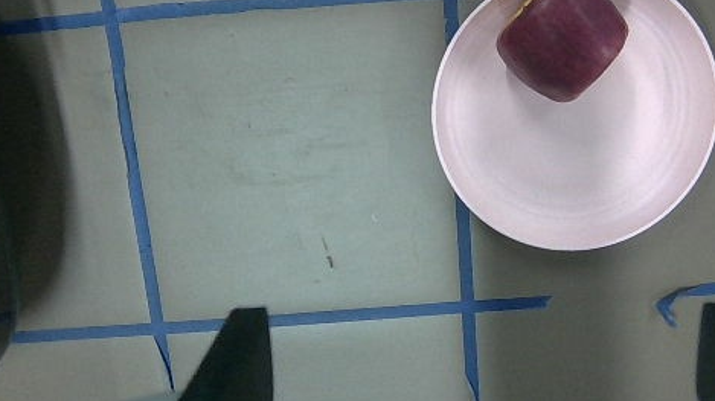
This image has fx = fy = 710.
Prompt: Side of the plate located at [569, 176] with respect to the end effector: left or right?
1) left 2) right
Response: 2

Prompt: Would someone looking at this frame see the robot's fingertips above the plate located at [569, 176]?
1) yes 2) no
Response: 2

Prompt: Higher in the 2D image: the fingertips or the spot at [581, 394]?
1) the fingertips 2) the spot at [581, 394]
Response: 1

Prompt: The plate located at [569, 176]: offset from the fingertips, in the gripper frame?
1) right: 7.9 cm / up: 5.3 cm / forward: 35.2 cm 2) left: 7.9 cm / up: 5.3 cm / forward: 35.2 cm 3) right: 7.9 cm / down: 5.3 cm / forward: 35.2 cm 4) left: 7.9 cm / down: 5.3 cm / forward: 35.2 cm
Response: 3

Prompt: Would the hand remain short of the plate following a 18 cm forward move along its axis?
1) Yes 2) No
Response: 1

